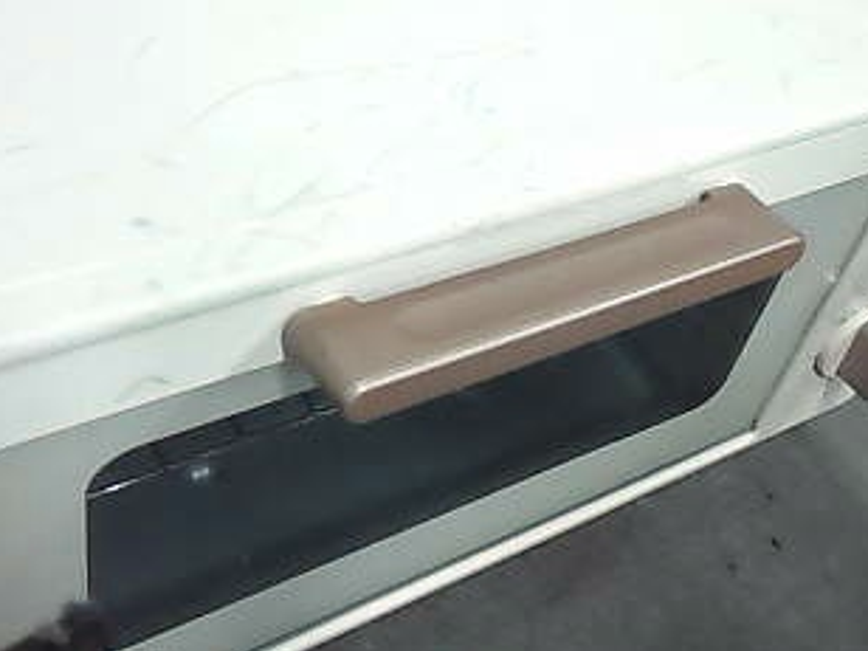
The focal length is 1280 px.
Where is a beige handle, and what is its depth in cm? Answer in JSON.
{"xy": [404, 350], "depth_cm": 26.8}
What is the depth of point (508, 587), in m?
0.46
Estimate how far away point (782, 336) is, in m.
0.45
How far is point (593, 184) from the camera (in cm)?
30.5
